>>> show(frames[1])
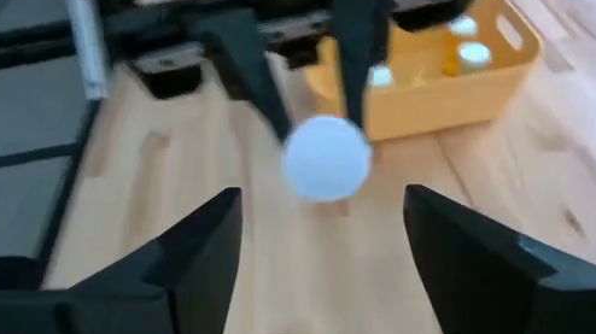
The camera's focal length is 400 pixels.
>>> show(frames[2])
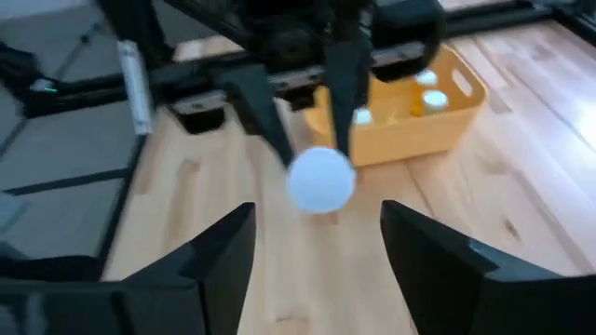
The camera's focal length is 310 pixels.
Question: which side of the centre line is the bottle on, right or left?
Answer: Right.

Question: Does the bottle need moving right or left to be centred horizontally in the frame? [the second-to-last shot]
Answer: Left.

